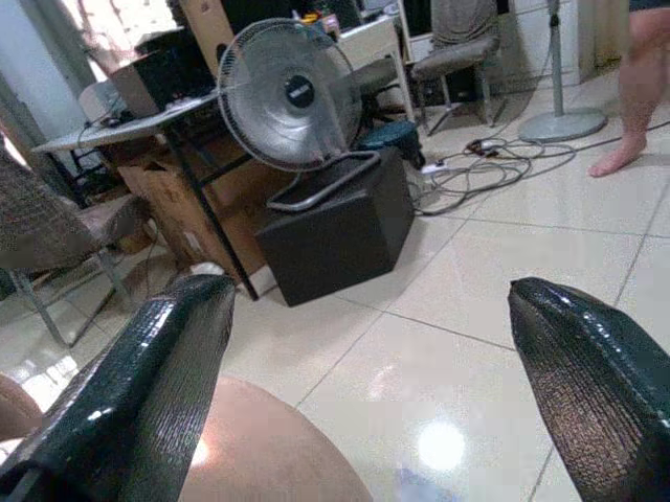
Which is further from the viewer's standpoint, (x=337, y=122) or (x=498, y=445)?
(x=337, y=122)

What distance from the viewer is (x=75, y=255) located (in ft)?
4.596

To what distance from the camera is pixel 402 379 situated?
985mm

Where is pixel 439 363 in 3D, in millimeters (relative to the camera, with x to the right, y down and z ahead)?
(230, 263, 989)

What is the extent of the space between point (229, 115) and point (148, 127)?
0.238 metres

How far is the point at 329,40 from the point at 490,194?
763mm

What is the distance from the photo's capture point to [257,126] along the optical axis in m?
1.169

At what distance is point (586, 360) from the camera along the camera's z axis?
7.2 centimetres

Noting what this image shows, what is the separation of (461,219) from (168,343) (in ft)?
4.809

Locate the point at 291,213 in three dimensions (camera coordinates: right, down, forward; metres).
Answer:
(-0.138, -0.104, 1.232)

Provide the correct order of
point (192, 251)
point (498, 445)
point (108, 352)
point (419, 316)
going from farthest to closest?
point (192, 251) > point (419, 316) > point (498, 445) > point (108, 352)

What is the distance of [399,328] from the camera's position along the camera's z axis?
3.653 feet

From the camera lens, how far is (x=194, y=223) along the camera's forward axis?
1.477 meters

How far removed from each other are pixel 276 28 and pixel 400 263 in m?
0.770

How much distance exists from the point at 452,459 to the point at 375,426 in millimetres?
174

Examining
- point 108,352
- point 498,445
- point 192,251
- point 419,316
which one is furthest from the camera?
point 192,251

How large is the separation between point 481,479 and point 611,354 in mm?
834

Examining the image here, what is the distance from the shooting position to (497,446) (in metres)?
0.807

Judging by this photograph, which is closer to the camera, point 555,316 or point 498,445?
point 555,316

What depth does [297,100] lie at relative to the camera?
3.819 ft

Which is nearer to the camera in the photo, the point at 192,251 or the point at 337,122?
the point at 337,122

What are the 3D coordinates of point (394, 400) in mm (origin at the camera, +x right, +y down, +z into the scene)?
(121, 334, 950)

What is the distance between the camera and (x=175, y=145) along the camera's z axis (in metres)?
1.191
